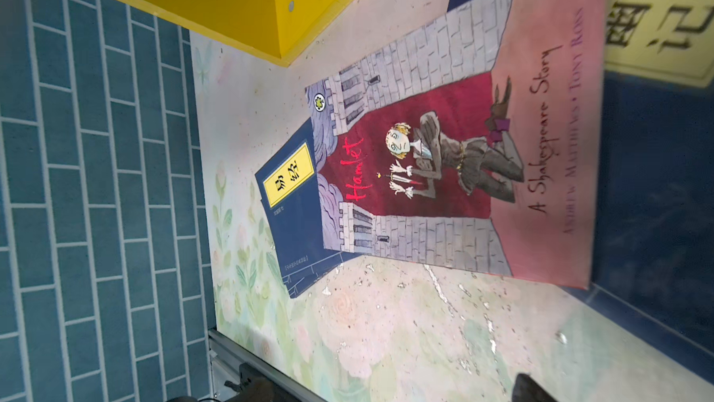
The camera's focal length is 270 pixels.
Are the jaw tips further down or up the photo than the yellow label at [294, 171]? down
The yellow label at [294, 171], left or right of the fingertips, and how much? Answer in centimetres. left 9.1 cm
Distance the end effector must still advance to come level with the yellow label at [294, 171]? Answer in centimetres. 21.3 cm
